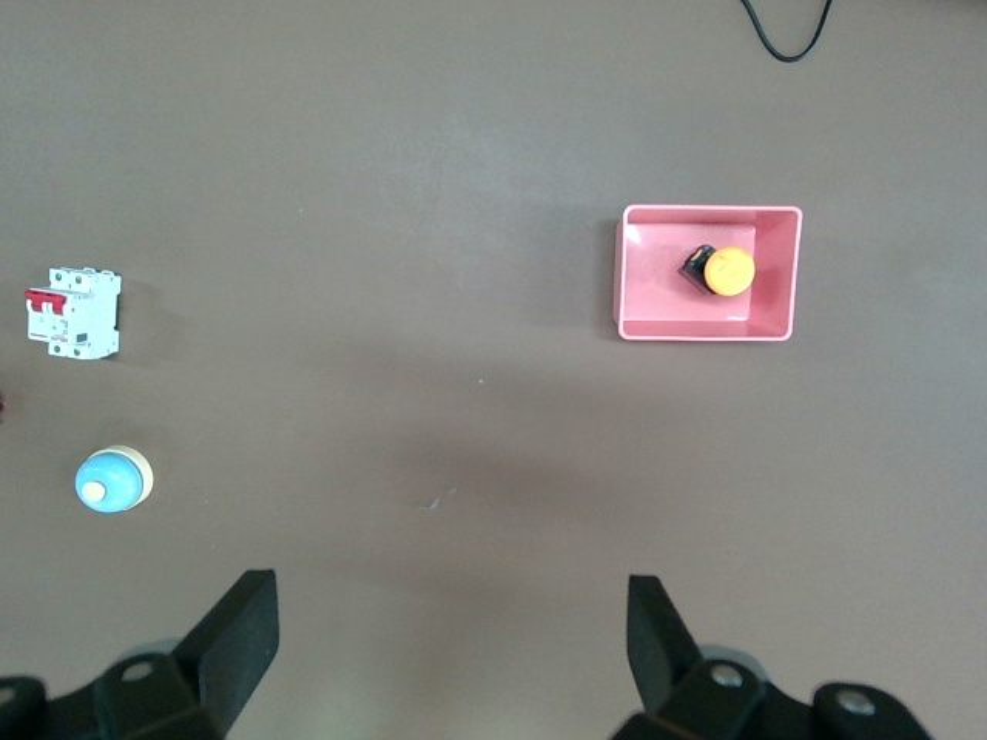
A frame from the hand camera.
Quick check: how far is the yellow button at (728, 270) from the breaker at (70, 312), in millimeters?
551 millimeters
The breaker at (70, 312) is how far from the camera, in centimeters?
50.7 centimeters
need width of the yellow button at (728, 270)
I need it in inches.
1.6 inches
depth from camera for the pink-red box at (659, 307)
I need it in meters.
0.555 meters
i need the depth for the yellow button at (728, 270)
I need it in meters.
0.470 meters
